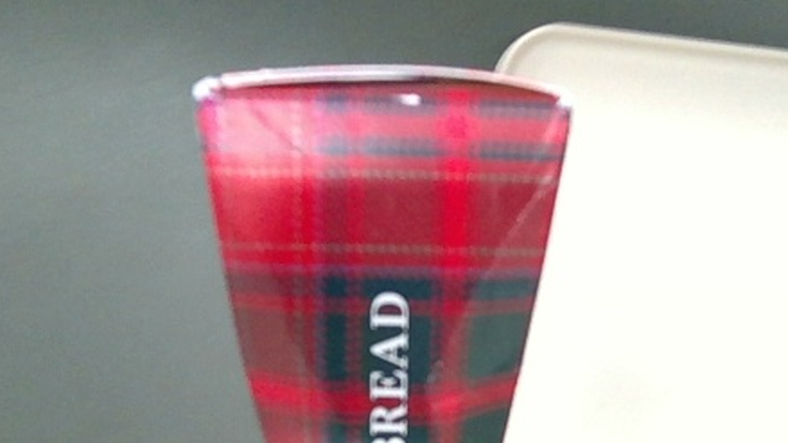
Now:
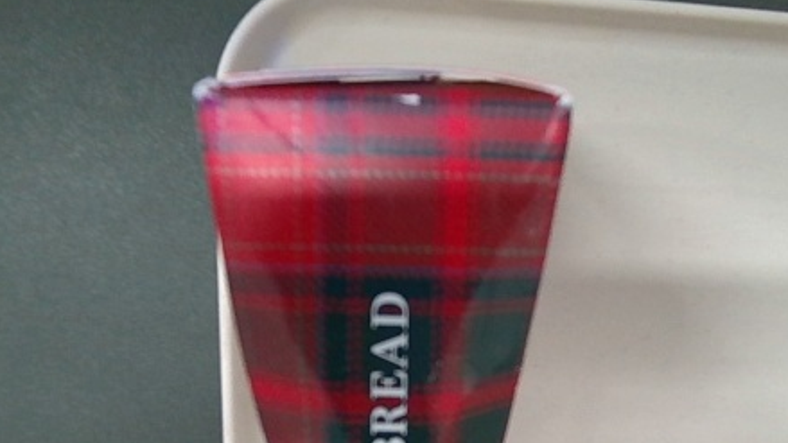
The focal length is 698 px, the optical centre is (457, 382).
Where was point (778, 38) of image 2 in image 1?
[764, 60]
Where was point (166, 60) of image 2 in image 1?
[465, 60]
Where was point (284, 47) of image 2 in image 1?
[524, 57]
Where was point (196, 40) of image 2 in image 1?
[481, 51]
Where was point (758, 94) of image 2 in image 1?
[752, 88]
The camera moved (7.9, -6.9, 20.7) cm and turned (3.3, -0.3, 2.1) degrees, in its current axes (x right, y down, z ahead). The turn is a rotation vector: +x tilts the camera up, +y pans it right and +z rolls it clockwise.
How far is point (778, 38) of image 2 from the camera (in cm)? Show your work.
In image 1: (764, 60)
Lens distortion: small
Corrected for the turn = (764, 60) rotated by (-3.3, 0.3, -2.1) degrees = (750, 96)
Disparity in y = 96 − 38 = 58 px
Pixels from centre = 96 − 382 = -286 px
Depth = (focal length × move down − pixels from centre × move ahead) ÷ disparity = (698 × (-6.9) − (-286) × 20.7) ÷ 58 = (-4816.2 − (-5920.2)) ÷ 58 = 1104 ÷ 58 = 19.0 cm
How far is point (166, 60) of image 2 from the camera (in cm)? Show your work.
In image 1: (465, 60)
Lens distortion: small
Corrected for the turn = (465, 60) rotated by (-3.3, 0.3, -2.1) degrees = (458, 107)
Disparity in x = 458 − 166 = 292 px
Pixels from centre = 458 − 457 = 1 px
Depth = (focal length × move right − pixels from centre × move ahead) ÷ disparity = (698 × 7.9 − 1 × 20.7) ÷ 292 = (5514.2 − 20.7) ÷ 292 = 5493.5 ÷ 292 = 18.8 cm
